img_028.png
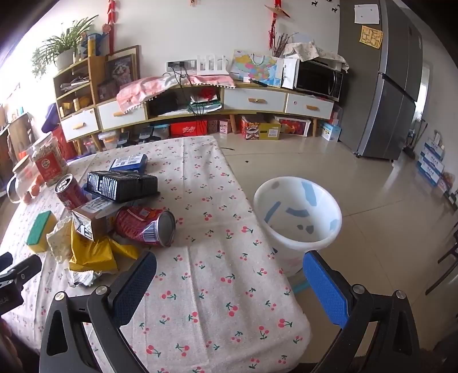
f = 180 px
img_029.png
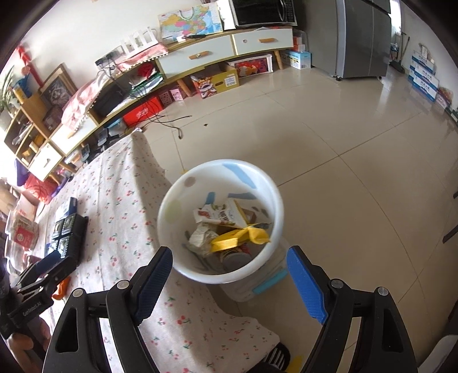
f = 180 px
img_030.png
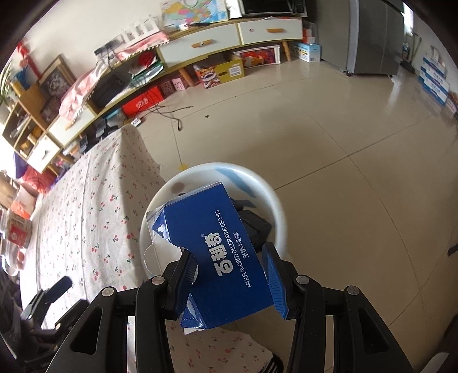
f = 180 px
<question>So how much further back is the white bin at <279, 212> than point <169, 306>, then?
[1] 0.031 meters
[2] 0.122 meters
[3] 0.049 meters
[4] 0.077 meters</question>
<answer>[2] 0.122 meters</answer>
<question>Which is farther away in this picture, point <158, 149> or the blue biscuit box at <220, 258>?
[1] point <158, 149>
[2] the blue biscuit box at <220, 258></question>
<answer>[1] point <158, 149></answer>
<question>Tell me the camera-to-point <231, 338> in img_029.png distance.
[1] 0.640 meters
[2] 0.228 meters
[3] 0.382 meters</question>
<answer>[2] 0.228 meters</answer>
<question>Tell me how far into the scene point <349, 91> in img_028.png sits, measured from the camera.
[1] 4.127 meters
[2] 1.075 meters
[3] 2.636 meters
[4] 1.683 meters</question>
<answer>[2] 1.075 meters</answer>
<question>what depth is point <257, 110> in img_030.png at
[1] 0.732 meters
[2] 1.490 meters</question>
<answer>[1] 0.732 meters</answer>
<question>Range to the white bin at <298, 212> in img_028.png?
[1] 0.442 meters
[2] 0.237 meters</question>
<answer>[1] 0.442 meters</answer>
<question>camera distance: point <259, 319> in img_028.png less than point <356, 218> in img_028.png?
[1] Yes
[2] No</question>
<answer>[1] Yes</answer>
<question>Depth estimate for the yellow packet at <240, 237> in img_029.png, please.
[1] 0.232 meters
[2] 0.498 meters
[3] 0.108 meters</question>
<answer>[1] 0.232 meters</answer>
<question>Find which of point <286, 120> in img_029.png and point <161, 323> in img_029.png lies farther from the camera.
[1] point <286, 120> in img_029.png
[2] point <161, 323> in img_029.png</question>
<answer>[1] point <286, 120> in img_029.png</answer>
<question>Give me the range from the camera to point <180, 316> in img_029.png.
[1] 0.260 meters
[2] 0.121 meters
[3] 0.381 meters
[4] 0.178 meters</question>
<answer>[4] 0.178 meters</answer>
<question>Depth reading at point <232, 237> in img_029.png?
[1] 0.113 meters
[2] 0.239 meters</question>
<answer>[2] 0.239 meters</answer>
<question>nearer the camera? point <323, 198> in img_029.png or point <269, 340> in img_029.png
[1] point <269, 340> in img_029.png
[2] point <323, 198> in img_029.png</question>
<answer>[1] point <269, 340> in img_029.png</answer>
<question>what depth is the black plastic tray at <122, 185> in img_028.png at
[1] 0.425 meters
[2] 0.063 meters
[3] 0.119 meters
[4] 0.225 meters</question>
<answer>[4] 0.225 meters</answer>
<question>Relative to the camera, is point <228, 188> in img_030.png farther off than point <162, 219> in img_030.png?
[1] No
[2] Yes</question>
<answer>[2] Yes</answer>
